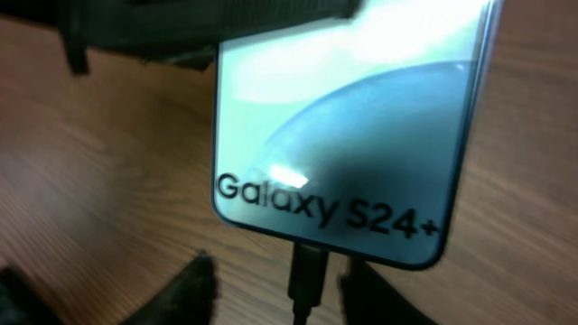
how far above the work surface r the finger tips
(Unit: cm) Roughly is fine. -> approximately 19 cm
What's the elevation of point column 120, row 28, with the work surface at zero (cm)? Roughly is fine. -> approximately 22 cm
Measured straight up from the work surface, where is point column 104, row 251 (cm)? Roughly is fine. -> approximately 0 cm
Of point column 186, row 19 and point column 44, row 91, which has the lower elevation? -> point column 44, row 91
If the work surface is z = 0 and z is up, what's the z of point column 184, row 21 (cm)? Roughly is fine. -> approximately 22 cm
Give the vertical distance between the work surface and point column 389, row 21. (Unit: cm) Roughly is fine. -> approximately 22 cm
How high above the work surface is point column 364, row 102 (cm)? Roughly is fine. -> approximately 21 cm
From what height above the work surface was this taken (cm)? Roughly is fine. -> approximately 29 cm
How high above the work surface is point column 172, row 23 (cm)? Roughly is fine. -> approximately 22 cm
